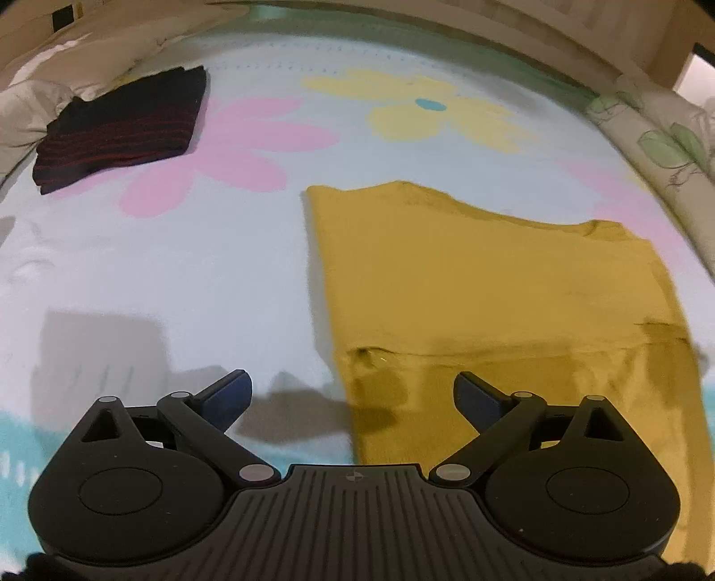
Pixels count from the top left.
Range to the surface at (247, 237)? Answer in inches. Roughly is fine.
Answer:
8 inches
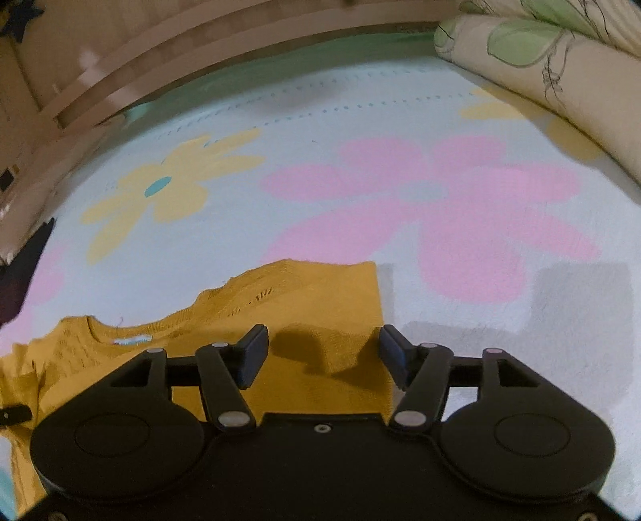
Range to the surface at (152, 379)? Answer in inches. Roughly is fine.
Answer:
3 inches
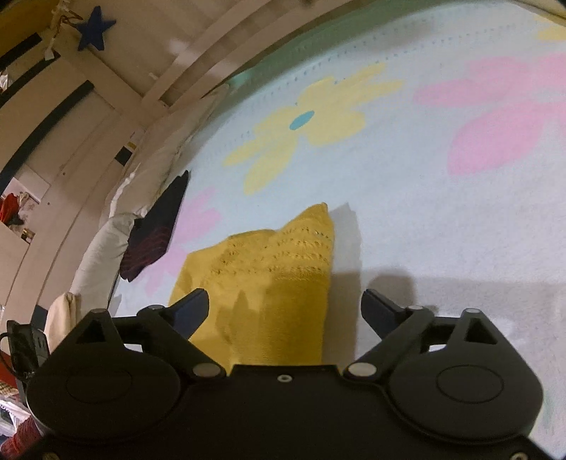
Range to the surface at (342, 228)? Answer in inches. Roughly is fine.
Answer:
9 inches
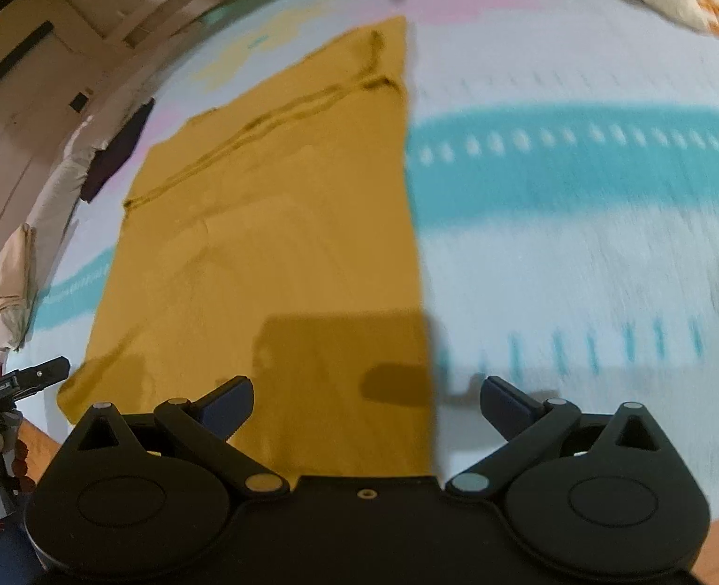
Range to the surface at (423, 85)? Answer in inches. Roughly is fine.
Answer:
10 inches
